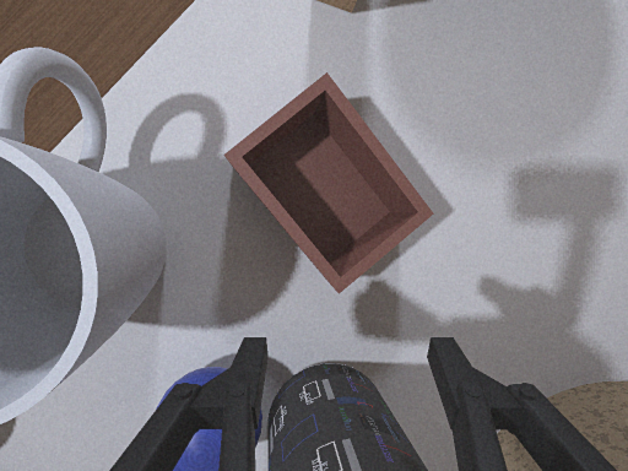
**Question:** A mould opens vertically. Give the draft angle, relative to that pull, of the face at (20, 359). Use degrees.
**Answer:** 3 deg

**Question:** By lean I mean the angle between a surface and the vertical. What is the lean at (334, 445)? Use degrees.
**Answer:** 0 deg

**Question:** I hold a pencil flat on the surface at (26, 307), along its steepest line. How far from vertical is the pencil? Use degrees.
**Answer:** 6 deg

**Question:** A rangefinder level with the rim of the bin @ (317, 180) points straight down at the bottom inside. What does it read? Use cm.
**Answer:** 4 cm

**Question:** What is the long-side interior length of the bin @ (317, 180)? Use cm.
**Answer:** 7 cm

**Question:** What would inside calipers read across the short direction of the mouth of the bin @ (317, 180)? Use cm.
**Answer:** 5 cm

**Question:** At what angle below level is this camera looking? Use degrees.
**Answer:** 82 deg

